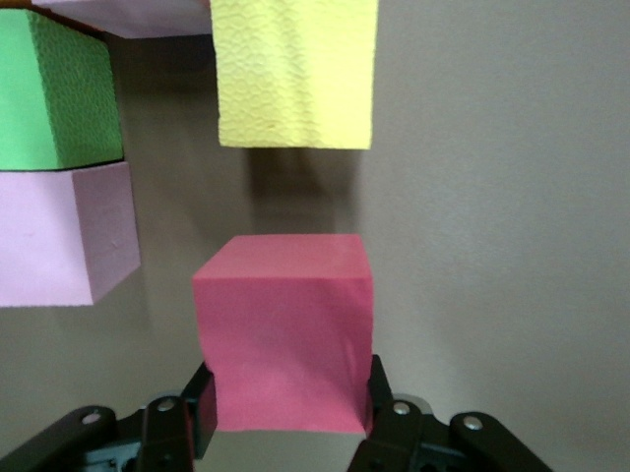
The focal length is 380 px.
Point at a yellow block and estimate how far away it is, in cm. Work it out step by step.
Location: (296, 74)
Endpoints: (217, 75), (373, 75)
Apparent span = 373 - 217 = 156 px
Physical span ≈ 5.8 cm
Depth = focal length · physical span / apparent span = 380 · 5.8 / 156 = 14.1 cm
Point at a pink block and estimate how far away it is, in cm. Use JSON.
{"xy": [64, 231], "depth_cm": 16.8}
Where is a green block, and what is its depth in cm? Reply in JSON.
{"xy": [59, 93], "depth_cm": 15.9}
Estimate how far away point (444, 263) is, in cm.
21.8
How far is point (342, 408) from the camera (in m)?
0.135
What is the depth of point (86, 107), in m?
0.179
